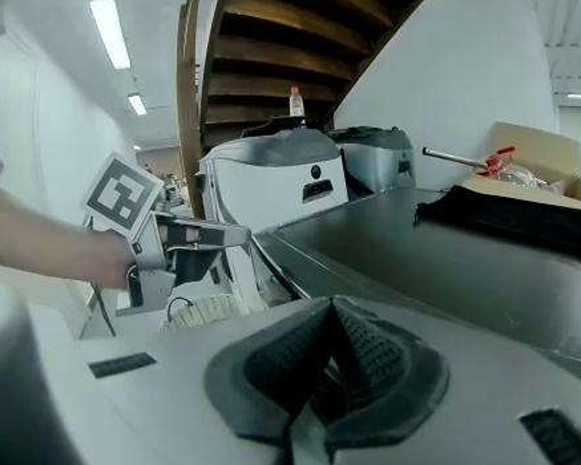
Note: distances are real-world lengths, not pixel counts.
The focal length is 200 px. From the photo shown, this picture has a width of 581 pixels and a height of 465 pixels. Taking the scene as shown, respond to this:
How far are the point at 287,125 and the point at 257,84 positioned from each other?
897mm

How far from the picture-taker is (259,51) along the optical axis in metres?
0.970

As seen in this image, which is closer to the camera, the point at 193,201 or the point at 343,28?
the point at 343,28

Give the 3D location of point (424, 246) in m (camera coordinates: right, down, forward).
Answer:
(0.190, 0.026, 0.249)

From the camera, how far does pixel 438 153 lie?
621 mm

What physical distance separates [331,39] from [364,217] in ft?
4.417

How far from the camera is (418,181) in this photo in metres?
1.318

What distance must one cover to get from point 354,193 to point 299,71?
99.2 cm

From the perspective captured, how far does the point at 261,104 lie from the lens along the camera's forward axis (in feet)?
4.930

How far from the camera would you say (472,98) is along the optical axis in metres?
0.750

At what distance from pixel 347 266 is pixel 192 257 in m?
0.195

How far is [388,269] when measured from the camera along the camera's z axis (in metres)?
0.224

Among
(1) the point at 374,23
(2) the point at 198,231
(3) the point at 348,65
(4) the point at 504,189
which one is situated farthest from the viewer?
(3) the point at 348,65

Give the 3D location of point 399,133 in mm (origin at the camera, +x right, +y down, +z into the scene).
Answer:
(648, -596, 997)

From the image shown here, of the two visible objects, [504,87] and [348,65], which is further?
[348,65]

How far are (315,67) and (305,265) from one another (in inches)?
60.64

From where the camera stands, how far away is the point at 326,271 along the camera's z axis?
0.812ft

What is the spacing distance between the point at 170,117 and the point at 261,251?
206.26 inches

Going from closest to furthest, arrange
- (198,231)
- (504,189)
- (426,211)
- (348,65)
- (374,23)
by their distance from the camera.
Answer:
(198,231) → (426,211) → (504,189) → (374,23) → (348,65)

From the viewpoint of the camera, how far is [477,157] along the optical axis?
88.6 centimetres

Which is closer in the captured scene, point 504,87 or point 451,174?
point 504,87

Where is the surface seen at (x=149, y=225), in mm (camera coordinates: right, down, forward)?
(-140, -3, 188)

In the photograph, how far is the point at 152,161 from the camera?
441.4cm
